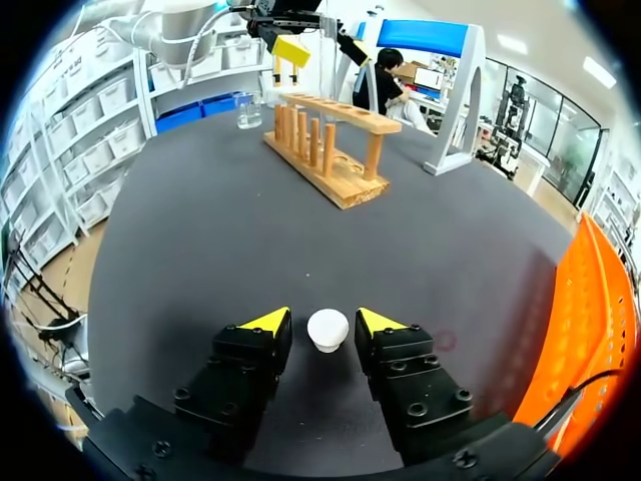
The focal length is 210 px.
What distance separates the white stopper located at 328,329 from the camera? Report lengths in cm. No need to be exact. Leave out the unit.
10
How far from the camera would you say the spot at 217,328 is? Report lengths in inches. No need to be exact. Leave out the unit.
5
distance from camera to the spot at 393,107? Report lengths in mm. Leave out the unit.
1495
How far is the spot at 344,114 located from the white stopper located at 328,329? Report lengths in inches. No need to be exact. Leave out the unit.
8
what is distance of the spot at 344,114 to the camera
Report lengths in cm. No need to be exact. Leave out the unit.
19
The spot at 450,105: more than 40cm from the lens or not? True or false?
False
